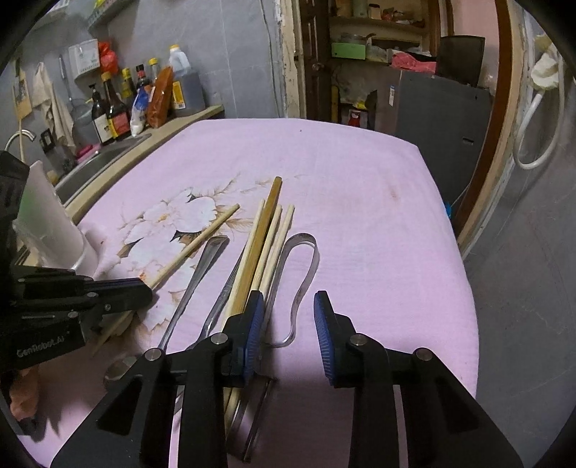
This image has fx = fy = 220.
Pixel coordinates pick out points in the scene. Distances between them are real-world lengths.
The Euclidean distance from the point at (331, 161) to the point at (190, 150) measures 22.9 centimeters.
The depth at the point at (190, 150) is 32.1 centimeters.
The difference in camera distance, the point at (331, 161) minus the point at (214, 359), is 19.0 centimeters.
